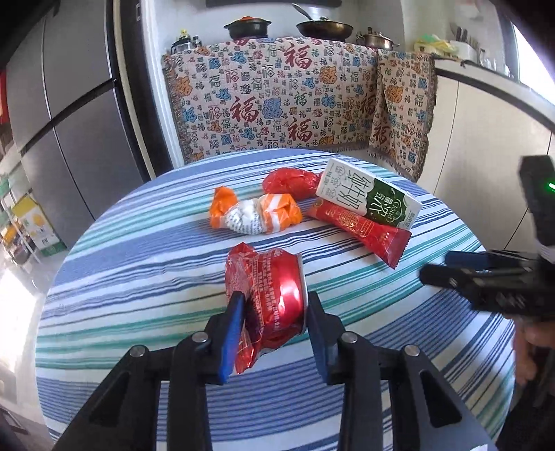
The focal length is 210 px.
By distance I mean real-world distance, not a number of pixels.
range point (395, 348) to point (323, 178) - 18cm
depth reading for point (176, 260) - 21cm
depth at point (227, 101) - 69cm
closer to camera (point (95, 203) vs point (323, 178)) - point (323, 178)
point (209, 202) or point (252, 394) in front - point (252, 394)
